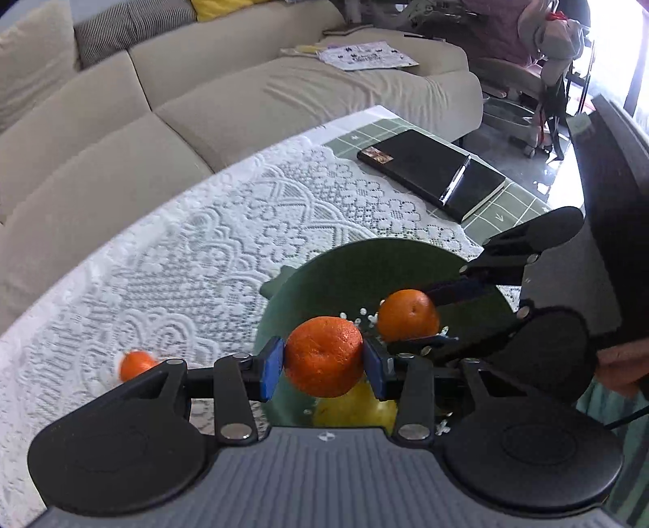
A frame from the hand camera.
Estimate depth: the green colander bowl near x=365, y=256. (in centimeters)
26.0
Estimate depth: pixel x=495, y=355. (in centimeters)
11.9
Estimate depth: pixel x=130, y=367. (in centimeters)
24.2
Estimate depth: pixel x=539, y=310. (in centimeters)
11.5
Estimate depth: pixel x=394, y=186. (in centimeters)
42.5
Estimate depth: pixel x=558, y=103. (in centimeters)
94.5
